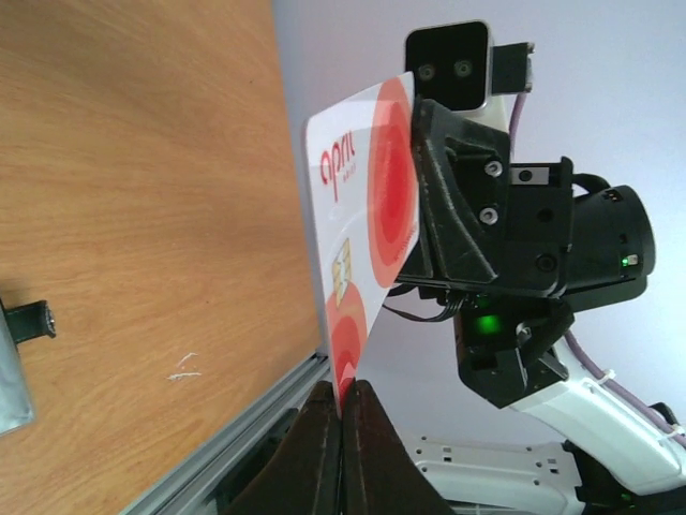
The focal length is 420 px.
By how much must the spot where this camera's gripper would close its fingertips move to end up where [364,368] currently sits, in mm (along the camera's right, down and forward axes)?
(47, 181, 693)

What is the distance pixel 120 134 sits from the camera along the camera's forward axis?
1.168 ft

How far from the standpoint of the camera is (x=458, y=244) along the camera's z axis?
0.507 ft

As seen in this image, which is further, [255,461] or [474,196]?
[255,461]

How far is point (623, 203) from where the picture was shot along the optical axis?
23.8 cm

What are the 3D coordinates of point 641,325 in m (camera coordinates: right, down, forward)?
(0.462, 0.109, 0.635)

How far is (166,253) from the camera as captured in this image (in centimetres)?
39.1

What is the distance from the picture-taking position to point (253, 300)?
0.538 metres

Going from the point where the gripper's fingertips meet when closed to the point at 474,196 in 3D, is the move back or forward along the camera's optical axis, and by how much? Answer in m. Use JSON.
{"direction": "forward", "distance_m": 0.077}

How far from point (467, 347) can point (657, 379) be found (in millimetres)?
529

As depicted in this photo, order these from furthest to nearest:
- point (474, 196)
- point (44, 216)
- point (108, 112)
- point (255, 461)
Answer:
point (255, 461), point (108, 112), point (44, 216), point (474, 196)

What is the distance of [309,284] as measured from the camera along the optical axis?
2.402ft

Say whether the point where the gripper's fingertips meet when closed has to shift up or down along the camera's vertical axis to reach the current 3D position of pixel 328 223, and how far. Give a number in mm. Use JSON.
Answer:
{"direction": "up", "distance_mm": 39}

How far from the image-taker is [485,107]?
20.3 cm

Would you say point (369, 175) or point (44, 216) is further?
point (44, 216)

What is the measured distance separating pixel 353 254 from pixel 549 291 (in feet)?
0.388

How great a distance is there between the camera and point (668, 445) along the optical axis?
345 millimetres

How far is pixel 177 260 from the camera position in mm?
405

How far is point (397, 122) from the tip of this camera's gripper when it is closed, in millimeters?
71

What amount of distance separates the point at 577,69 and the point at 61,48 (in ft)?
2.247

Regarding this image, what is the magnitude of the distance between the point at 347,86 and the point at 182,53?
0.357 meters

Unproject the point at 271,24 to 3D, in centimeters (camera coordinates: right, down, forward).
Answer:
(-11.9, -40.4, 73.2)

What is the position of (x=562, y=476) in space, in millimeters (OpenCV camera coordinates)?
(216, 216, 403)

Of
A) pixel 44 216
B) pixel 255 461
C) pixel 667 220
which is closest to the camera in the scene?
pixel 44 216

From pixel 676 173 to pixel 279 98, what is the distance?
62.6cm

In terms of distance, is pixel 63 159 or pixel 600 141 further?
pixel 600 141

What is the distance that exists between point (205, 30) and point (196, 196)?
223mm
